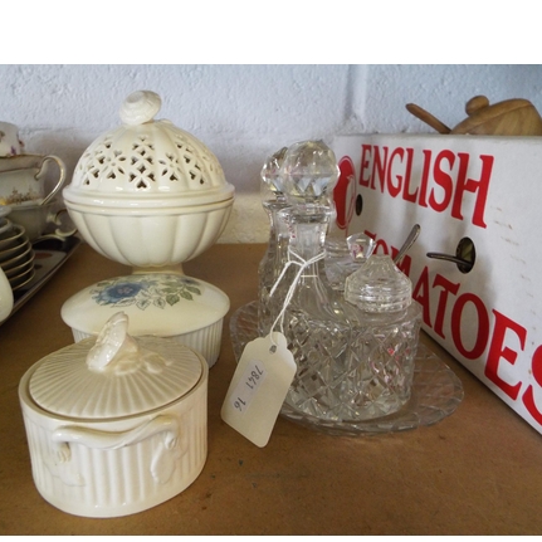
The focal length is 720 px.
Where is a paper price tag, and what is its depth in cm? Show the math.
Position in the image: (259, 387)
Edges: (244, 435), (276, 333)
Size in pixels = sqrt((276 - 244)**2 + (435 - 333)**2) = 107 px
True size ~ 5.6 cm
Depth = focal length * true size / size in pixels = 720 * 5.6 / 107 = 37.7 cm
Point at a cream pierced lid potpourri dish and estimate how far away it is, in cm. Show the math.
Position in the image: (150, 226)
Edges: (137, 93), (160, 335)
Size in pixels = sqrt((160 - 137)**2 + (335 - 93)**2) = 243 px
True size ~ 15.8 cm
Depth = focal length * true size / size in pixels = 720 * 15.8 / 243 = 46.8 cm
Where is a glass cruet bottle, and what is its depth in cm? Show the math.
Position in the image: (309, 284)
Edges: (307, 141), (317, 418)
Size in pixels = sqrt((317 - 307)**2 + (418 - 141)**2) = 277 px
True size ~ 15.1 cm
Depth = focal length * true size / size in pixels = 720 * 15.1 / 277 = 39.2 cm
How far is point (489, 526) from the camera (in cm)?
32.2
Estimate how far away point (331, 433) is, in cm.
37.8
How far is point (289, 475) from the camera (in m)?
0.351
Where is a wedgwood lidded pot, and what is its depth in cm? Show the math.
Position in the image: (115, 423)
Edges: (42, 496), (188, 350)
Size in pixels = sqrt((188 - 42)**2 + (496 - 350)**2) = 206 px
True size ~ 9.4 cm
Depth = focal length * true size / size in pixels = 720 * 9.4 / 206 = 32.9 cm
